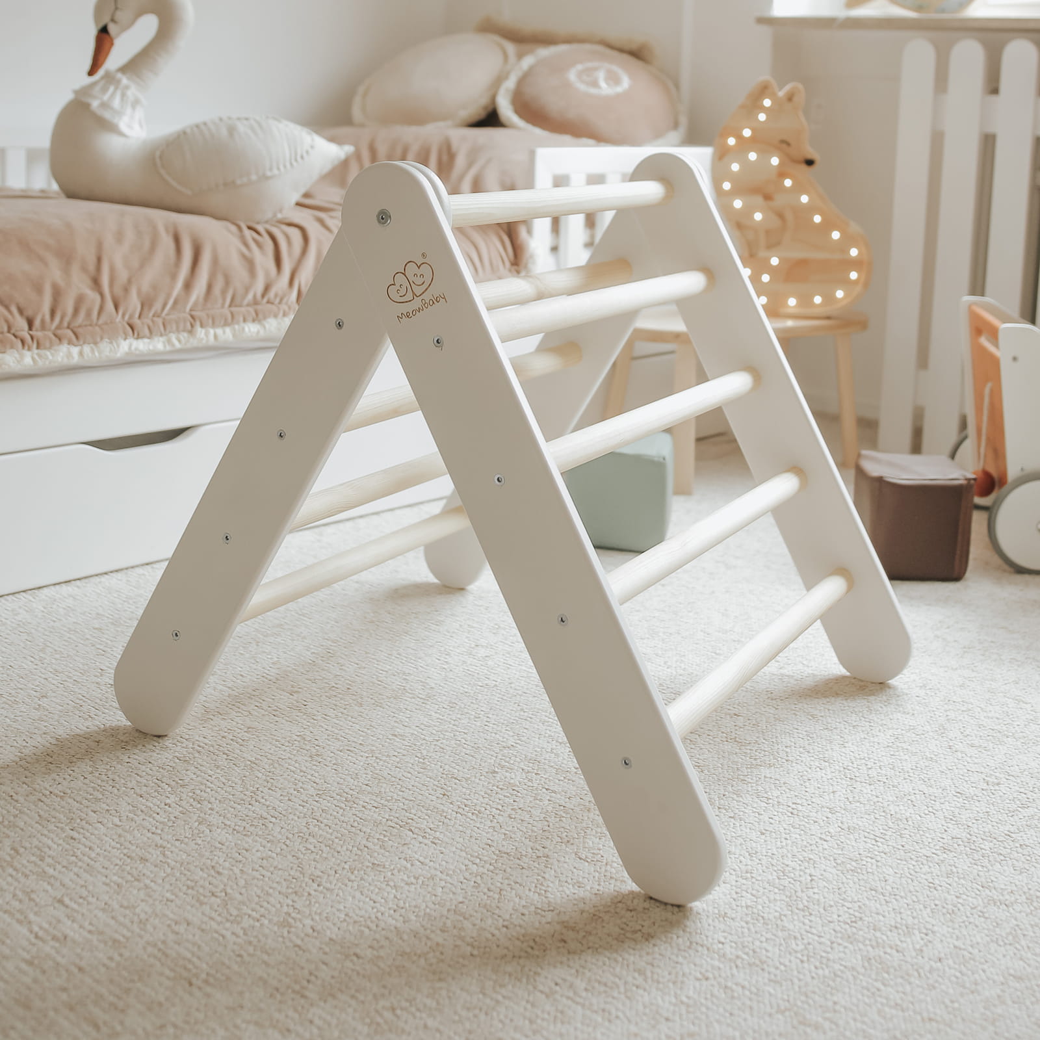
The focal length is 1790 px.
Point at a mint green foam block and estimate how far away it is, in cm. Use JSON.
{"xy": [626, 494], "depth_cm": 239.4}
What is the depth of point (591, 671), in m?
1.652
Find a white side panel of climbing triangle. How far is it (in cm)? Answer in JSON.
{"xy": [535, 543], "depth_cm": 165.7}
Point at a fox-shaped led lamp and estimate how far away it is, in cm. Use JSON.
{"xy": [785, 210], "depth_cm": 284.4}
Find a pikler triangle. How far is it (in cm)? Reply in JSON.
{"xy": [521, 478], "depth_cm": 165.2}
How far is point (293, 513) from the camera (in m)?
1.763
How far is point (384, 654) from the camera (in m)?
2.099
